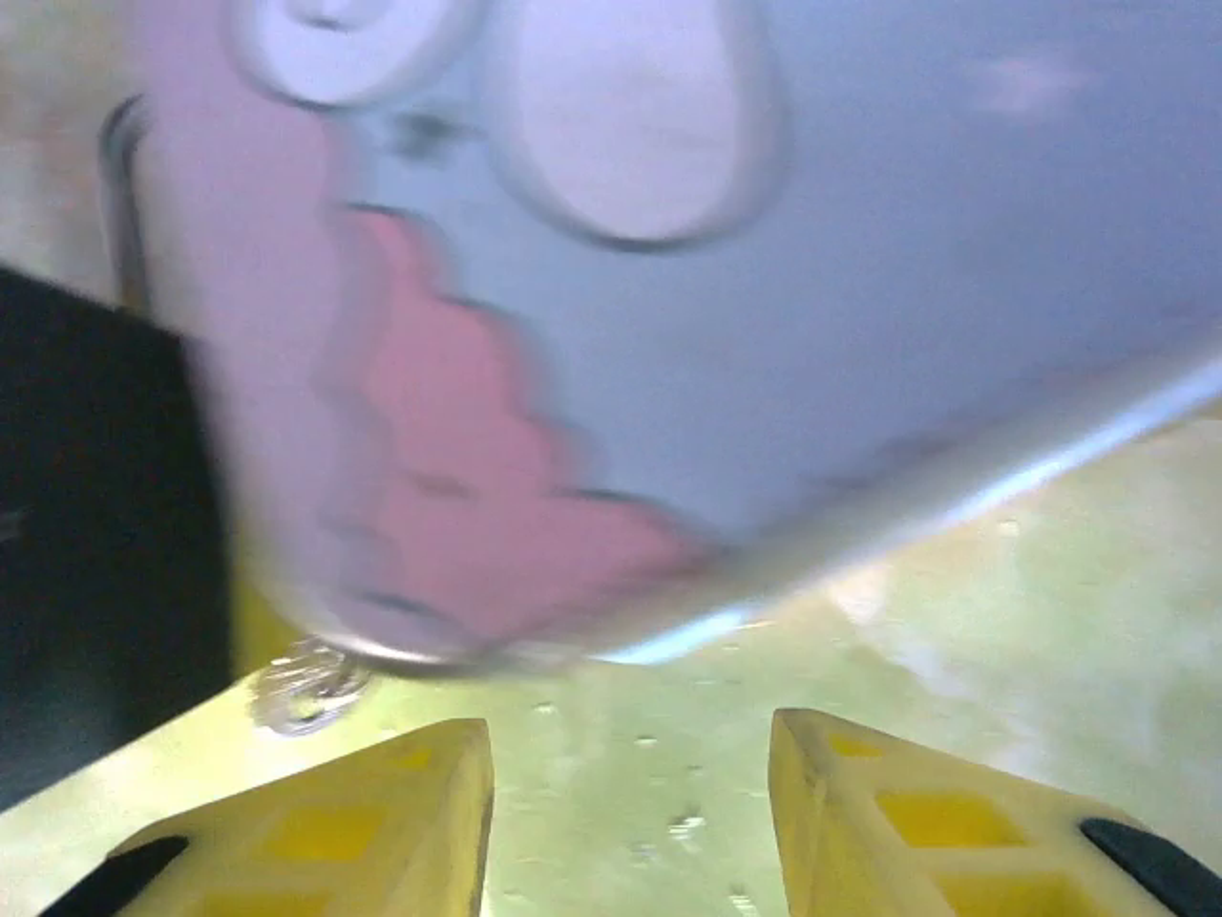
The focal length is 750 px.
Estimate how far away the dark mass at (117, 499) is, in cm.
7.4
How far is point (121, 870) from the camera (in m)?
0.060
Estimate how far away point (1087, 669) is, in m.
0.103
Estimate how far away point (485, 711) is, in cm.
11.8
